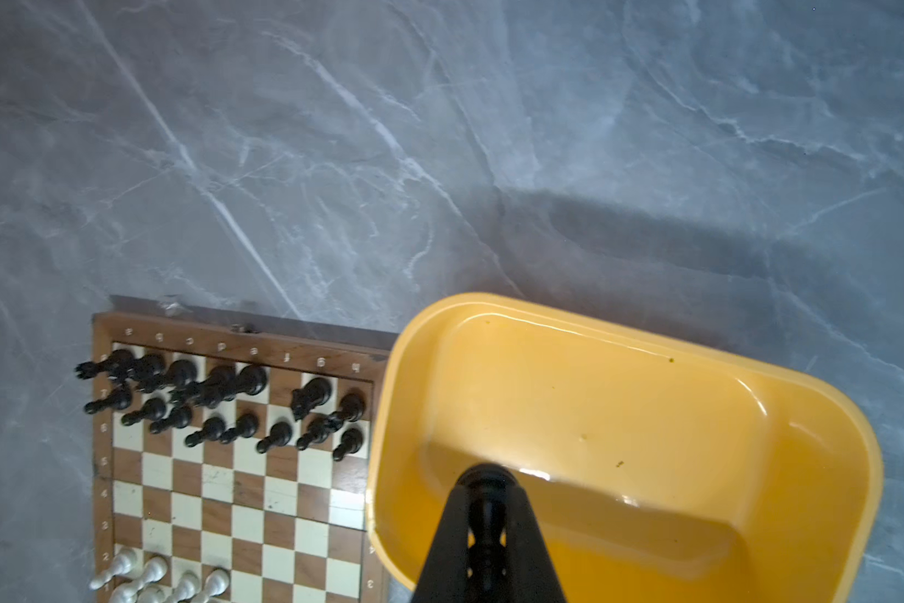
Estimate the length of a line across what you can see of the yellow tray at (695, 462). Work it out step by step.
True size ≈ 24.4 cm
Opposite edges: (375, 422), (864, 545)
Size in pixels = √((864 − 375)² + (545 − 422)²) = 504 px
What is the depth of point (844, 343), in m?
0.228
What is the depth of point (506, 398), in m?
0.254
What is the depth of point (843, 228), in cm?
22.3
